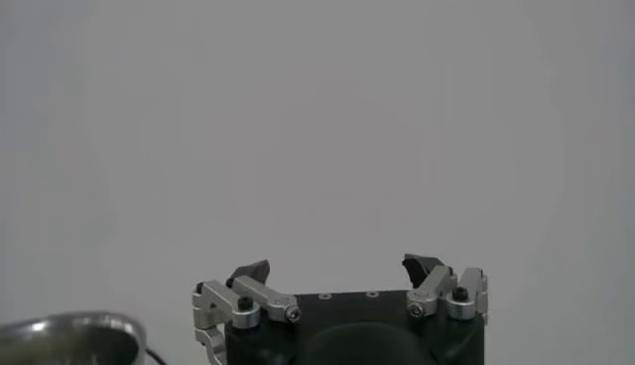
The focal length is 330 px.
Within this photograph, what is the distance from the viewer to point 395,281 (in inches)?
16.44

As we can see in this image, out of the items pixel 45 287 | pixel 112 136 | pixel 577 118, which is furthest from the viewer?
pixel 45 287

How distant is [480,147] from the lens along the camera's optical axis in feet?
1.22

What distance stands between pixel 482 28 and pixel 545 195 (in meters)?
0.20

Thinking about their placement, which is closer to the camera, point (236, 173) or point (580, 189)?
point (580, 189)

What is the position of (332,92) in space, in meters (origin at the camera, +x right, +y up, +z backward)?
(0.016, 0.119, -0.406)

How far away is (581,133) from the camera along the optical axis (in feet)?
1.13

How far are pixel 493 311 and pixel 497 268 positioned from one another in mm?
55

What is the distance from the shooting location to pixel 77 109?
20.18 inches

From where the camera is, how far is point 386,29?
38.1 cm

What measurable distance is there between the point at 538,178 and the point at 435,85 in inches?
6.08

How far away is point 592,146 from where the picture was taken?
1.129ft

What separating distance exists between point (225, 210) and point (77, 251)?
29.7 cm

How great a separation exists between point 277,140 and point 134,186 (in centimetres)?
24.9

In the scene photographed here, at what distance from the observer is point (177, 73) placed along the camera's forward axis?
18.08 inches

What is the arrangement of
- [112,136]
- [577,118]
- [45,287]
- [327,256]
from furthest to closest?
[45,287] → [112,136] → [327,256] → [577,118]

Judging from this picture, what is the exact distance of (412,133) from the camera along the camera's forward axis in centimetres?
38.9

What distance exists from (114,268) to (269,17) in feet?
1.51

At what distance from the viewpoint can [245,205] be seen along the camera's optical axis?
1.504 feet

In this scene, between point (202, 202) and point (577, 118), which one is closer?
point (577, 118)

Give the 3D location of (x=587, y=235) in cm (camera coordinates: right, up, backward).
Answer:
(29.5, -5.2, -35.7)

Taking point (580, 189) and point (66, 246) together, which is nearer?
point (580, 189)

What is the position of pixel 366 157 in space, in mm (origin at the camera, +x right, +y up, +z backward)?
(57, 39, -406)
